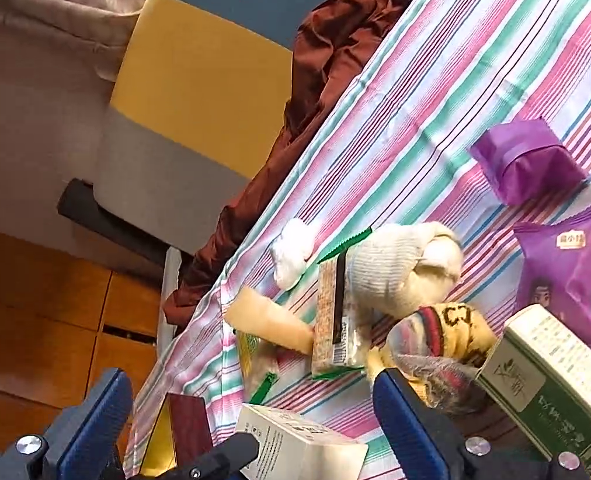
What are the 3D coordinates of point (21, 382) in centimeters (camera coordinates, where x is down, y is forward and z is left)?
(50.5, 94.2, 98.3)

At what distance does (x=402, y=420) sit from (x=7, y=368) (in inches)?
56.57

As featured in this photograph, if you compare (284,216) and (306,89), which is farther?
(306,89)

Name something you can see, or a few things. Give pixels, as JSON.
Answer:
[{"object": "green tea box", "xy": [562, 389]}]

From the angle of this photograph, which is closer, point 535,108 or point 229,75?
point 535,108

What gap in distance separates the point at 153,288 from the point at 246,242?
1273 millimetres

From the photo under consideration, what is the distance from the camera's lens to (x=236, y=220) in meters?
0.514

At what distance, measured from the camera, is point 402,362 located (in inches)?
5.88

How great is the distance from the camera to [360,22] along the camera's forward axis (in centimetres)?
47.8

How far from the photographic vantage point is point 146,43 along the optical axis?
78.9cm

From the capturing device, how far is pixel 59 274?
136.2cm

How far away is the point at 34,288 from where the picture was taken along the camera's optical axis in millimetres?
1240

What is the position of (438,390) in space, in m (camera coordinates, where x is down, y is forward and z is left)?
(0.065, 0.140, -0.065)

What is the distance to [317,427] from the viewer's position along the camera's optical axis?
0.233m

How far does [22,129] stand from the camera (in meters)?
1.025

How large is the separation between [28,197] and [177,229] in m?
0.768

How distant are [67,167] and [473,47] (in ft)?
4.629

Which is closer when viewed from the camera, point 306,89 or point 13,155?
point 306,89
